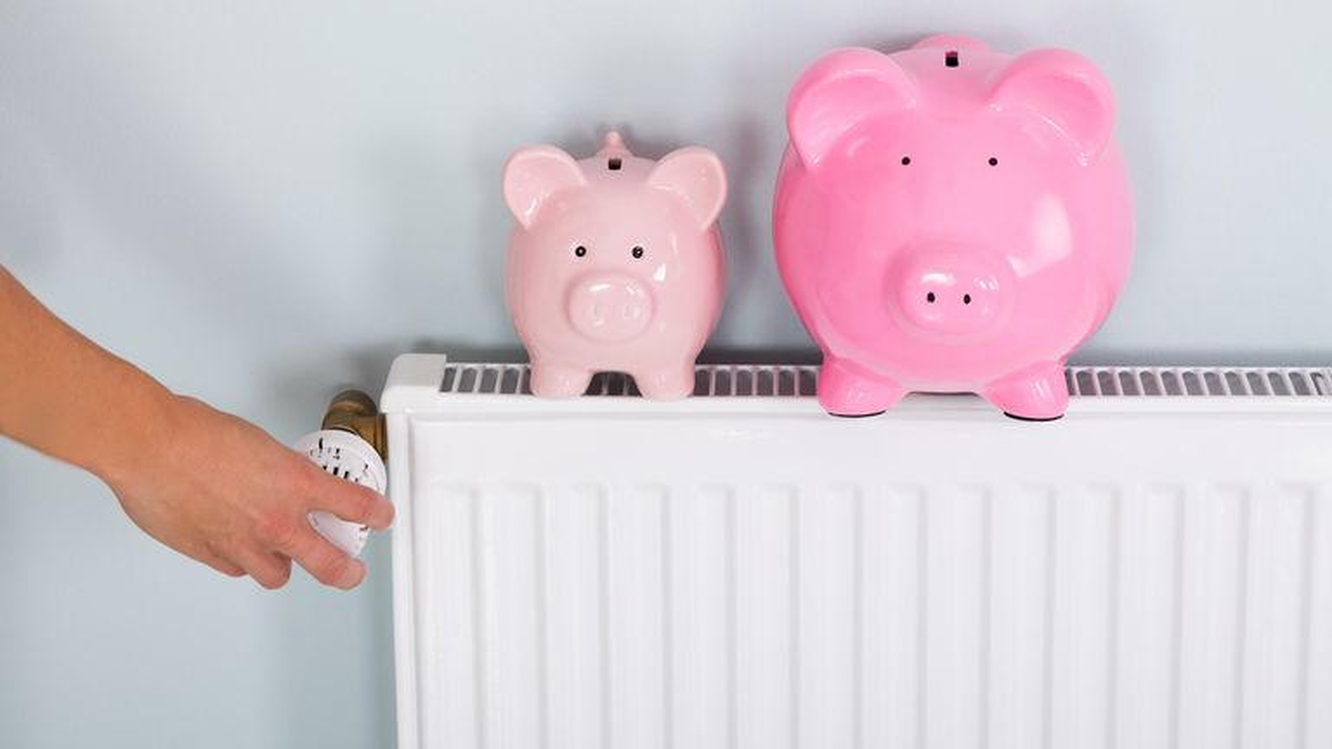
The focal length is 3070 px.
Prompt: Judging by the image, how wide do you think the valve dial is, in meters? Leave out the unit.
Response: 0.05

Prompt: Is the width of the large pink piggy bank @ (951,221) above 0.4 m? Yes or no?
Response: No

